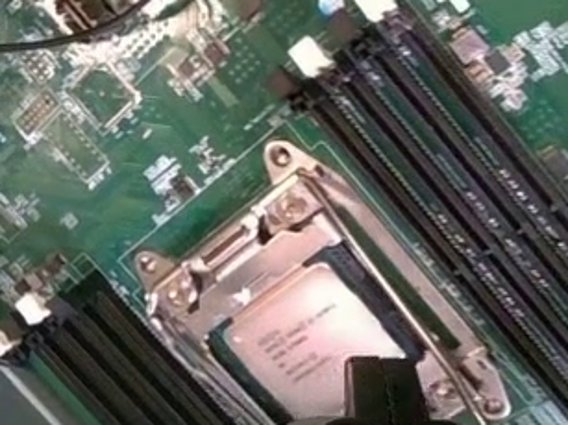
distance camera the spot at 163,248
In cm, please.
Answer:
22.3 centimeters.
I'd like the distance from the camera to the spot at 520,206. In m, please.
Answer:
0.187 meters.
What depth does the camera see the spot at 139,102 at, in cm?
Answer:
20.9 centimeters.
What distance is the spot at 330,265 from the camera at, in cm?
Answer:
20.4 centimeters.
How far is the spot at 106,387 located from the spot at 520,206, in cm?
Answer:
14.4 centimeters.
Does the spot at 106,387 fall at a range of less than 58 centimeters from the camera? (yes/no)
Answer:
Yes.
